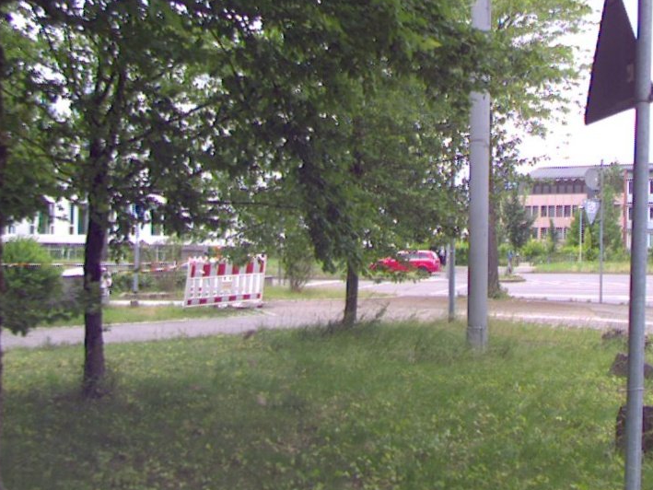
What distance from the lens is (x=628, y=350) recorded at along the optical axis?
35.4 feet

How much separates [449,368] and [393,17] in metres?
5.01

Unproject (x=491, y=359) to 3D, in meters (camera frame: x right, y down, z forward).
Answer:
(1.83, 1.22, 10.13)

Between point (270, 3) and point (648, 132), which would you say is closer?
point (648, 132)

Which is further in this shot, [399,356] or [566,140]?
[566,140]

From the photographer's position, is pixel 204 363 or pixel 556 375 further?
pixel 204 363

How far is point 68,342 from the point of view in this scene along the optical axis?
1279cm

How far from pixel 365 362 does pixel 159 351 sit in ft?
10.2

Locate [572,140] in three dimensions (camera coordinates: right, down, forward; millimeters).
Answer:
(6922, -2835, 25399)

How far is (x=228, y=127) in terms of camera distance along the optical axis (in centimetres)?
668

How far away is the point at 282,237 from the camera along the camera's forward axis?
26.0 feet

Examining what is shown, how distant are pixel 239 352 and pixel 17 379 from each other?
9.89 ft

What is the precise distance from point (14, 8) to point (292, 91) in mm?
2188

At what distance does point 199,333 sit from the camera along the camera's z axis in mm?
13711

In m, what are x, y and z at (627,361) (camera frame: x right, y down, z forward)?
(3.07, 1.14, 9.23)

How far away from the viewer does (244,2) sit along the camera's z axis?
476 centimetres

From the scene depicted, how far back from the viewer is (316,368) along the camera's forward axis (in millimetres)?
9406

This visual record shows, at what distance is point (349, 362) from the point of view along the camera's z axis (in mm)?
9936

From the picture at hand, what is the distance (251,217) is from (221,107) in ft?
5.87

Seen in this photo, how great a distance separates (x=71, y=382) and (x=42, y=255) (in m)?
9.40

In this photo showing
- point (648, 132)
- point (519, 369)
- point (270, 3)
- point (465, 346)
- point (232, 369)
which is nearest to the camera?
point (648, 132)

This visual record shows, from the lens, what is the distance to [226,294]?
19.1m

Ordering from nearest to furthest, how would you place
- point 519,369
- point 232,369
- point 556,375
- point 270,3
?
point 270,3 → point 556,375 → point 519,369 → point 232,369
